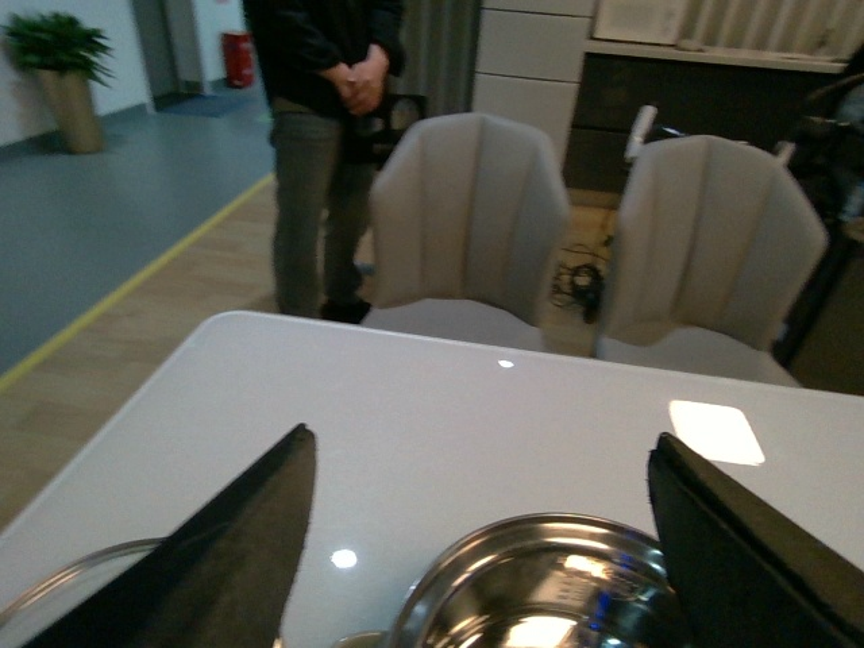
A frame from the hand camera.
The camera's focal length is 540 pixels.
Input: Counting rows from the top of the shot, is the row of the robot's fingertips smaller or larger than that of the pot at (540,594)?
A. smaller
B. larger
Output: A
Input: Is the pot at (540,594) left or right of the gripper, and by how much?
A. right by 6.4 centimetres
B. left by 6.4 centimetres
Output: A
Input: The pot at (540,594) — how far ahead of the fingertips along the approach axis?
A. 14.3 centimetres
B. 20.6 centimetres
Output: A
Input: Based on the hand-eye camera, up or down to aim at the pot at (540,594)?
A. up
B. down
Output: B
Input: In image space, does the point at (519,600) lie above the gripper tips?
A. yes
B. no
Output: B
